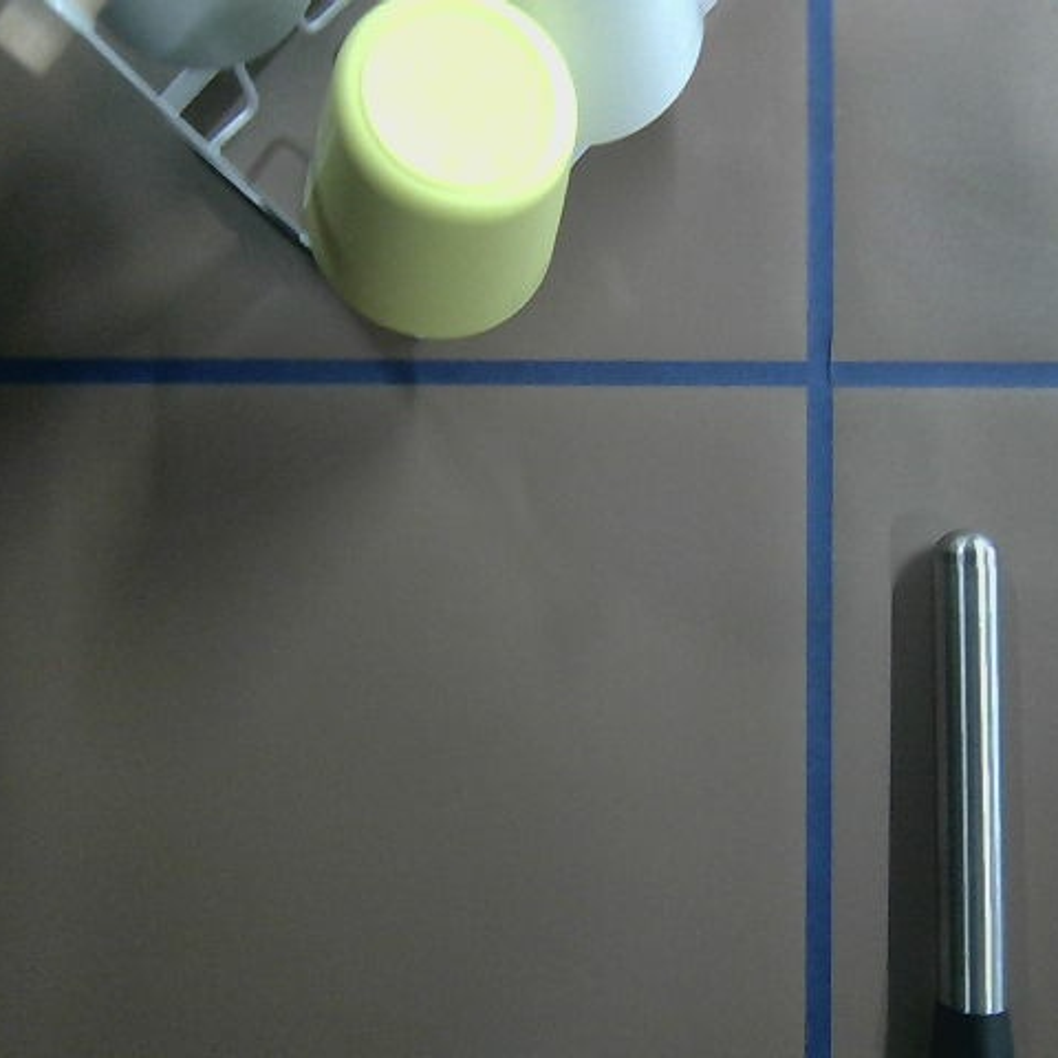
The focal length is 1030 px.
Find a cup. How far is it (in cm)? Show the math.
Position in the image: (446, 133)
Edge pixels: (318, 140), (565, 189)
Size in the image = √((565 - 318)² + (189 - 140)²) = 252 px
True size ≈ 6.0 cm
Distance from the camera = focal length × true size / size in the image = 1030 × 6.0 / 252 = 24.5 cm
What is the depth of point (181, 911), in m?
0.39
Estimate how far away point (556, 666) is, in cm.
39.1
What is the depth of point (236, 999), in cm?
39.0
